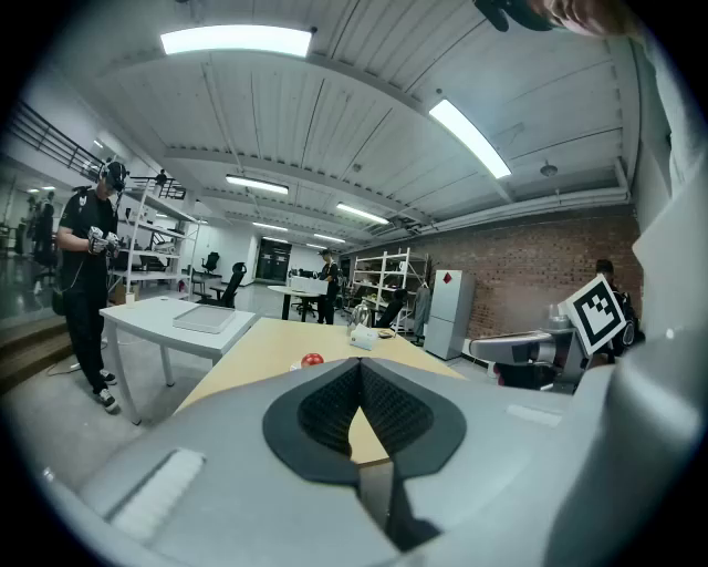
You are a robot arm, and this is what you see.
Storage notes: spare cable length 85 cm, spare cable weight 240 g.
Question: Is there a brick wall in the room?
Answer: Yes, there's a brick wall toward the right side.

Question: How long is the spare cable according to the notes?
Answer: The notes give the spare cable's length as 85 cm.

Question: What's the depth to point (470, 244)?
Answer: Point (470, 244) sits about 2.81m away.

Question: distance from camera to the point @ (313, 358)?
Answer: I'd estimate 0.52m.

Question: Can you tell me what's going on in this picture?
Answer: A gripper-mounted camera looks out over a wooden-topped table in a large workshop-like room, with several people standing around, shelves, a brick wall and a robotic-looking device carrying a black-and-white marker.

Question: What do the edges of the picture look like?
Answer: The corners are dark because the wide fisheye view fades to black around the rim.

